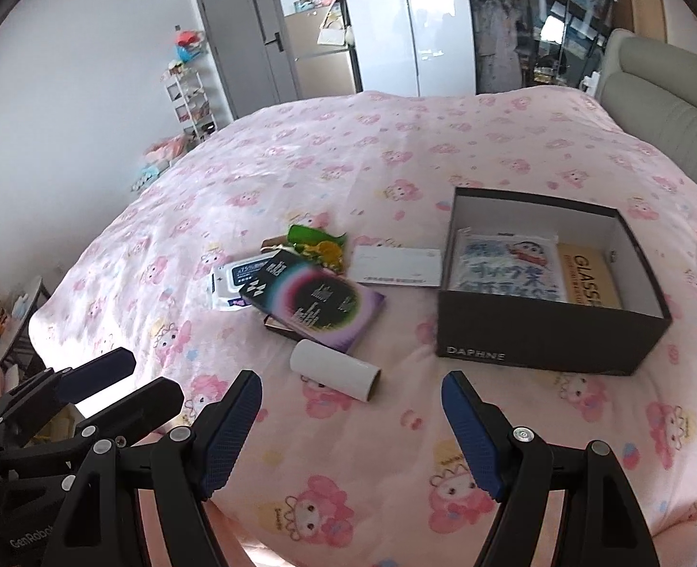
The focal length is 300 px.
Find the distance between the white roll at (333, 371) and the camera. Give it in centimeters.
Approx. 31.9 centimetres.
distance from camera to the white envelope at (398, 265)? Give it in centimeters.
Approx. 44.5 centimetres.
Give me the range from the camera to the black open-topped shoe box at (542, 332). Give it in centimeters.
Approx. 26.3 centimetres.
How far back from the lens is the dark colourful box at (317, 303)? Give it in centimeters.
Approx. 38.9 centimetres.
How much distance lies between the dark colourful box at (317, 303) and the white roll at (333, 371), point to point? Give it in centimeters.
Approx. 10.2 centimetres.
If I'm looking through this camera, how far away is the yellow box at (587, 279)? Give it in centimeters.
Approx. 34.1 centimetres.
